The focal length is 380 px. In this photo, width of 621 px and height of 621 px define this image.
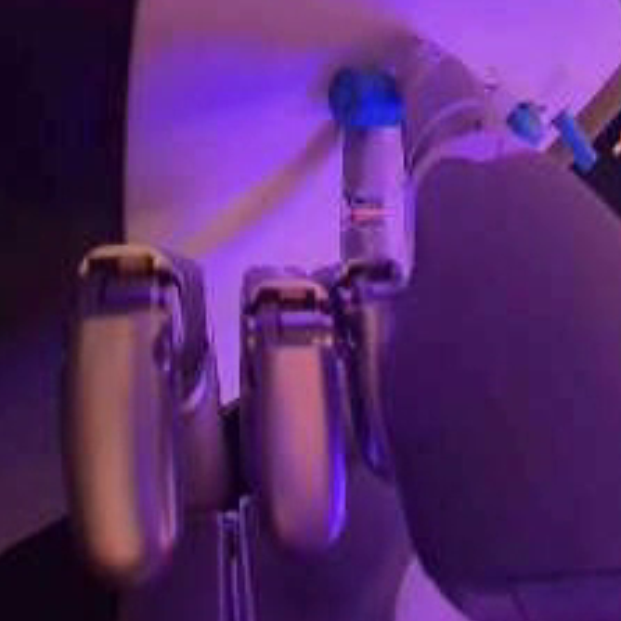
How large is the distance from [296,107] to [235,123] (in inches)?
0.78

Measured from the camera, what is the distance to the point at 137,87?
80 millimetres

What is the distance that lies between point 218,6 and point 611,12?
0.235 metres

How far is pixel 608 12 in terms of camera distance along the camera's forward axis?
14.4cm

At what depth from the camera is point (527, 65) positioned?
0.503 ft

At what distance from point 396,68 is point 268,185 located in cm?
5.6

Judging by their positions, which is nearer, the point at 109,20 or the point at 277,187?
the point at 109,20

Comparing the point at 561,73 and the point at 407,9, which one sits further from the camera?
the point at 561,73

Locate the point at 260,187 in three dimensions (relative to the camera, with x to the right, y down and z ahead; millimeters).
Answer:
(-19, -34, 134)

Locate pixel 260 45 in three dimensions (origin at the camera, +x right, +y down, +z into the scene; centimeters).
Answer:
(-1.5, -5.2, 8.7)

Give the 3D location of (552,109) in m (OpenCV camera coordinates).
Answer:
(0.180, -0.121, 0.225)

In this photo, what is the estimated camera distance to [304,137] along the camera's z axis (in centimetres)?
12.4

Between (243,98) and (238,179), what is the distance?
1.13 inches

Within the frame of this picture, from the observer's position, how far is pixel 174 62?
7.9 centimetres

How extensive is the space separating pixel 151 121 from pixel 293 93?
0.136 ft

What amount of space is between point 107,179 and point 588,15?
23.3cm

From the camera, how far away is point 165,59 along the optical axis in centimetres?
7.7

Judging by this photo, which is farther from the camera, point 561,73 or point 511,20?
point 561,73

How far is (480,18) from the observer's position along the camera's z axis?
0.359ft

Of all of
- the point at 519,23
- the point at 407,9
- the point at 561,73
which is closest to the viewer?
the point at 407,9

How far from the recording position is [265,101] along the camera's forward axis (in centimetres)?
10.3

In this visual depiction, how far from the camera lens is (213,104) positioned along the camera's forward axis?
95mm

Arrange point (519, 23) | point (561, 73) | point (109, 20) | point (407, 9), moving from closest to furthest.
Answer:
point (109, 20)
point (407, 9)
point (519, 23)
point (561, 73)
